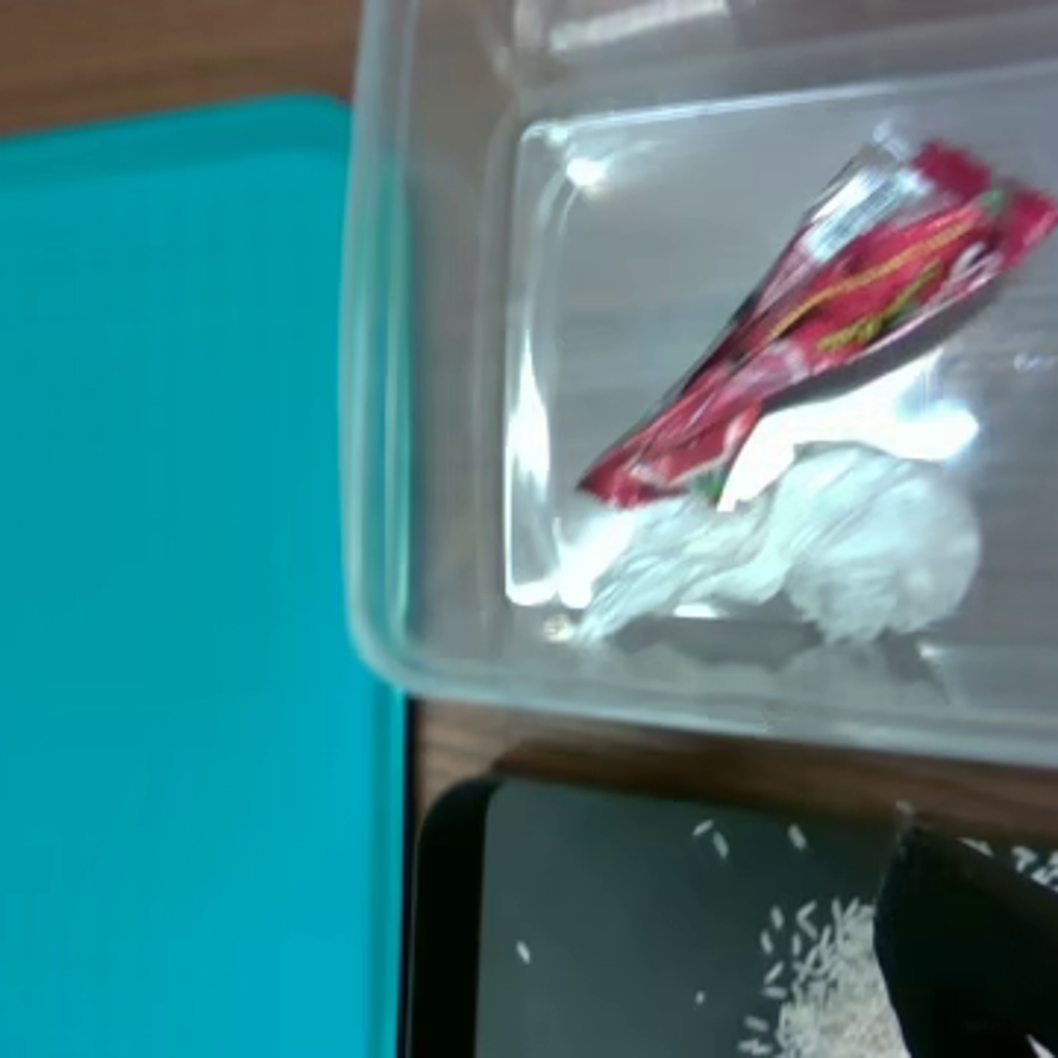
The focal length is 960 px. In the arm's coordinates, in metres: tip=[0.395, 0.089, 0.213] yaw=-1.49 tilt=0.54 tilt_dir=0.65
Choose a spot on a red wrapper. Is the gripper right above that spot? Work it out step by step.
Red wrapper: pixel (824, 295)
Where the gripper would land: (637, 651)
Gap right in the image ≈ 0.053 m
Gap up in the image ≈ 0.101 m
Image right, in the arm's axes = (cos(yaw), sin(yaw)) = (cos(-1.49), sin(-1.49)) = (0.081, -0.997)
Image up, in the arm's axes = (-sin(yaw), cos(yaw)) = (0.997, 0.081)
Move = gap right · image right + gap up · image up = 0.053 · (0.081, -0.997) + 0.101 · (0.997, 0.081) = (0.105, -0.045) m
Target = tip + move = (0.395, 0.089) + (0.105, -0.045) = (0.500, 0.044) m
Length of the move = √(0.105² + (-0.045)²) = 0.114 m
Lined up (within 0.02 m)? 0.114 ≥ 0.02, so no
